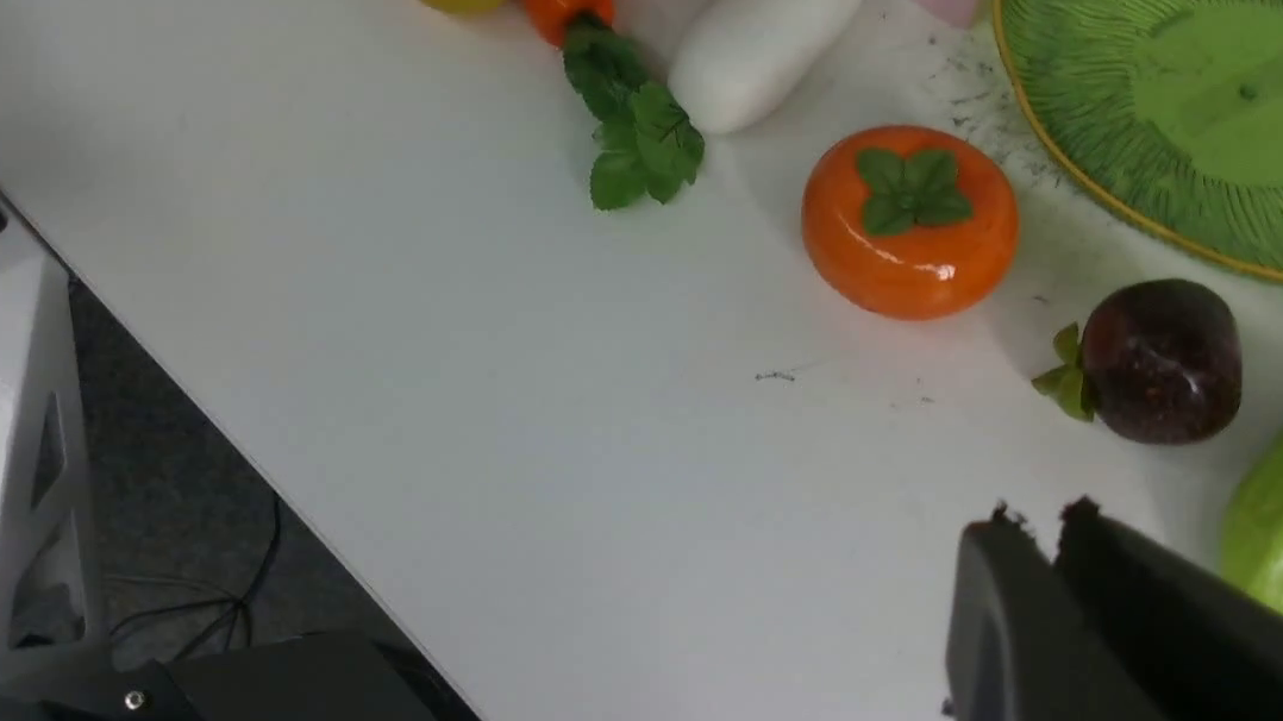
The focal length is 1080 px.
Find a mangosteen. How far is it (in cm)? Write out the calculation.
Location: (1161, 359)
Endpoints: (1120, 435), (1181, 280)
Size in pixels = √((1181 - 1120)² + (435 - 280)²) = 167 px
True size ≈ 6.2 cm
Distance from the camera = focal length × true size / size in pixels = 1080 × 6.2 / 167 = 40.1 cm
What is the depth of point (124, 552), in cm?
126.6
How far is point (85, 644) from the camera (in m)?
0.61
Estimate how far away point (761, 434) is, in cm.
45.3
